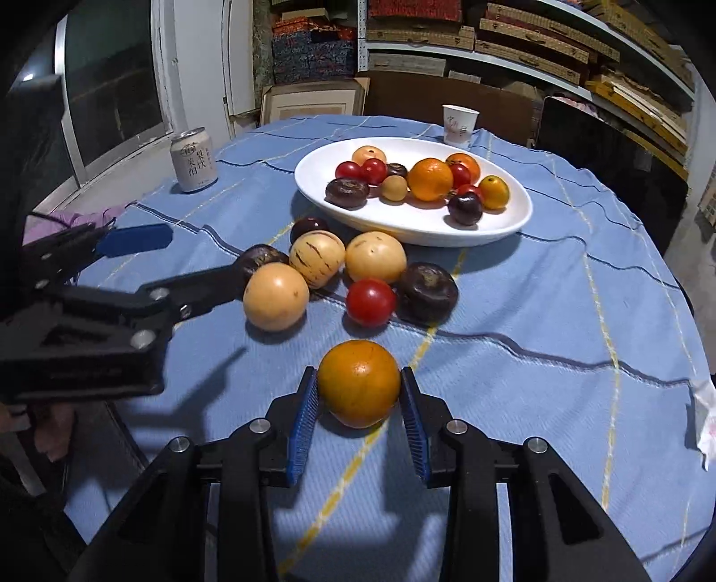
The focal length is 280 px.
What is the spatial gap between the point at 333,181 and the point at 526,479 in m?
0.265

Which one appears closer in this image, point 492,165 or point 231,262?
point 231,262

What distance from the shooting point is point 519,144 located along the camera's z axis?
0.989 meters

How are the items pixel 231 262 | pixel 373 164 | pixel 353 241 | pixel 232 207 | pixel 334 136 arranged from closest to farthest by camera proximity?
pixel 353 241, pixel 231 262, pixel 373 164, pixel 232 207, pixel 334 136

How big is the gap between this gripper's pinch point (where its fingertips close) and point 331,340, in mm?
44

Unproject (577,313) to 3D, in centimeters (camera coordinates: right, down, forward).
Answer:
(18.4, 0.7, 17.9)

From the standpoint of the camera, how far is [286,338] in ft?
0.547

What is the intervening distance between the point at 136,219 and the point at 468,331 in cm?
43.5

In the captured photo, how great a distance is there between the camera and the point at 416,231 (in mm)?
184

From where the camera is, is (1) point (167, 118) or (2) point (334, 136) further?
(1) point (167, 118)

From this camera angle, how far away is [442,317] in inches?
6.62

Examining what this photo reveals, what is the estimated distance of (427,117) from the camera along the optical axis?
1090 mm

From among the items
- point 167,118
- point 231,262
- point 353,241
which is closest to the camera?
point 353,241

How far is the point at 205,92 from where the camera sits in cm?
93.5

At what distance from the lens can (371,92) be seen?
1091mm

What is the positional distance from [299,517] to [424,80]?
150.7cm

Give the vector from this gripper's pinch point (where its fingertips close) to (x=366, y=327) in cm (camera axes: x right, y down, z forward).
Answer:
(0.3, -2.3, 4.4)

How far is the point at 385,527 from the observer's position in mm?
92

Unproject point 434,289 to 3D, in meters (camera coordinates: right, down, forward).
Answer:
(0.046, -0.010, 0.167)

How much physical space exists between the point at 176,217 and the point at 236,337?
0.231 m

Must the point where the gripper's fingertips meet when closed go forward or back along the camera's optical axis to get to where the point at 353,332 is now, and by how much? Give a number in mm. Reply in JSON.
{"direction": "forward", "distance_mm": 41}

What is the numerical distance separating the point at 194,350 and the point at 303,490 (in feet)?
0.370

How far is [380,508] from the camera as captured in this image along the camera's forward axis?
9.9 centimetres

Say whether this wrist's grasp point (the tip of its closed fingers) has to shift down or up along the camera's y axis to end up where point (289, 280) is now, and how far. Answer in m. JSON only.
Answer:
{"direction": "up", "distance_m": 0.051}

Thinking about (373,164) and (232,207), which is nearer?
(373,164)

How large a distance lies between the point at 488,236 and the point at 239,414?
205mm

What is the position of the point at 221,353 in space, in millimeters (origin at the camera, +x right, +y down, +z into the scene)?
(-88, 30, 158)
